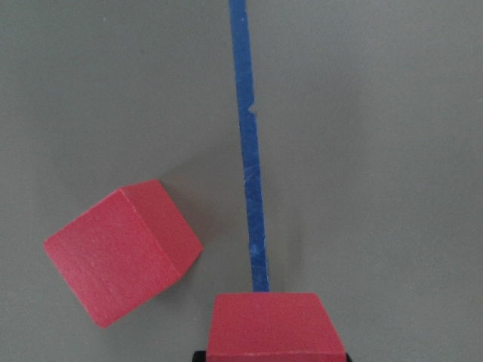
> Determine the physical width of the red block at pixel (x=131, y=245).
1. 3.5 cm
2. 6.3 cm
2. 6.3 cm
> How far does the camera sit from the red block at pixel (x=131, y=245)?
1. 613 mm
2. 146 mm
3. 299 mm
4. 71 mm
2. 146 mm
